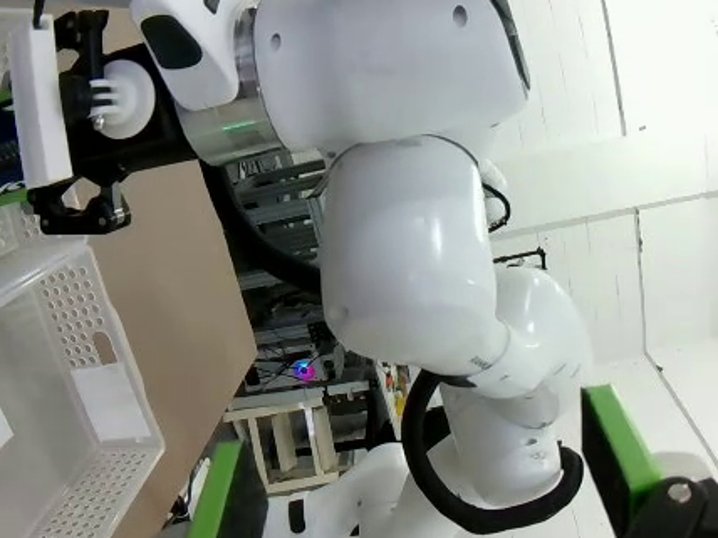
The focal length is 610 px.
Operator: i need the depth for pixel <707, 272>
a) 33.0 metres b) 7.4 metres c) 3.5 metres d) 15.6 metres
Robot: c
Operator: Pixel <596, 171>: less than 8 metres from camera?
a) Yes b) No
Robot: a
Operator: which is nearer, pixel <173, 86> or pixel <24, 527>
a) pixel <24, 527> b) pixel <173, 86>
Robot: b
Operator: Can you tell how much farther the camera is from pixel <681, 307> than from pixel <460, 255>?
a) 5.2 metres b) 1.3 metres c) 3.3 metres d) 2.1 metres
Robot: c
